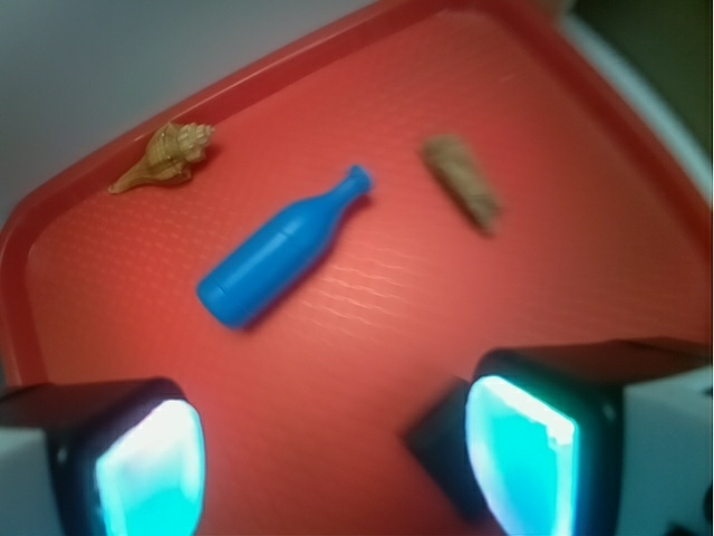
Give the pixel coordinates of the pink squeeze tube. I don't see the pink squeeze tube anywhere in the frame.
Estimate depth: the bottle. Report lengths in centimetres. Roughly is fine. Around 20 cm
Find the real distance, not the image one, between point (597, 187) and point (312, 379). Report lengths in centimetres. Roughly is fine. Around 20 cm
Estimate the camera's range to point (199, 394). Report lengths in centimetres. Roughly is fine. Around 20 cm
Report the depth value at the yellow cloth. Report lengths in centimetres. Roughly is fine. No yellow cloth in view, so I can't say.
